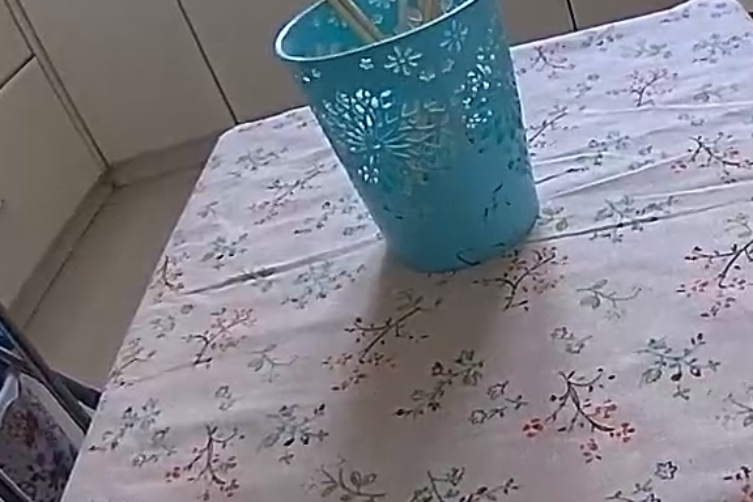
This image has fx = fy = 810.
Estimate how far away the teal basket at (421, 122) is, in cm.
46.3
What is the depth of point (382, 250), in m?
0.533
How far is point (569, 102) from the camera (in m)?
0.608
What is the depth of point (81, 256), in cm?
160.4
